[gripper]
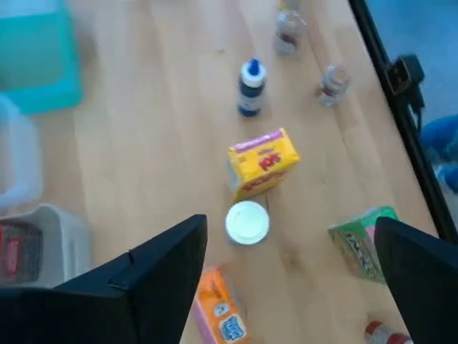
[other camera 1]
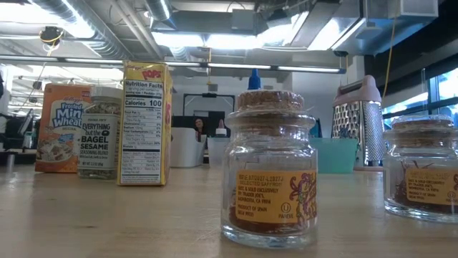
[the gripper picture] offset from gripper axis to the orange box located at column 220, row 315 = Left: 5 centimeters, down: 16 centimeters.
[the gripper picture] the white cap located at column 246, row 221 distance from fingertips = 21 centimeters.
